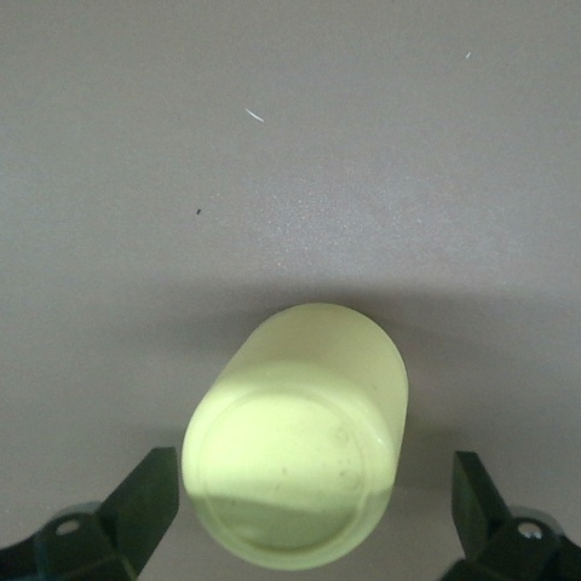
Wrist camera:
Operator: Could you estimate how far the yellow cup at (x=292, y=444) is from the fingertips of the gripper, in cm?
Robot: 5.3
